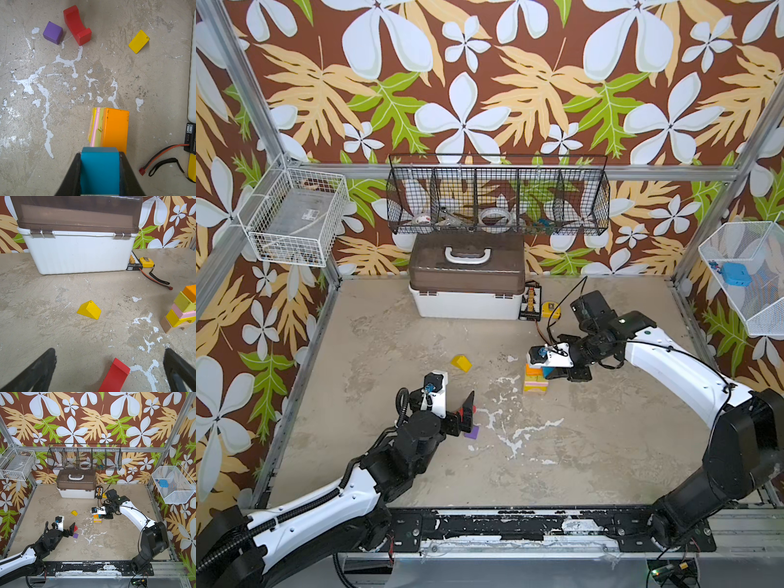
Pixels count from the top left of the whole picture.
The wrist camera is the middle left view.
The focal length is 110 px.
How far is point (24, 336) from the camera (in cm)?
22.8
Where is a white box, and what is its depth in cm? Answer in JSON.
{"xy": [79, 253], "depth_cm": 33.7}
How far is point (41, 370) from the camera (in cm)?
7.6
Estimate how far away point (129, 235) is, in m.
0.324
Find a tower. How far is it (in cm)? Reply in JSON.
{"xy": [189, 306], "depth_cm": 20.5}
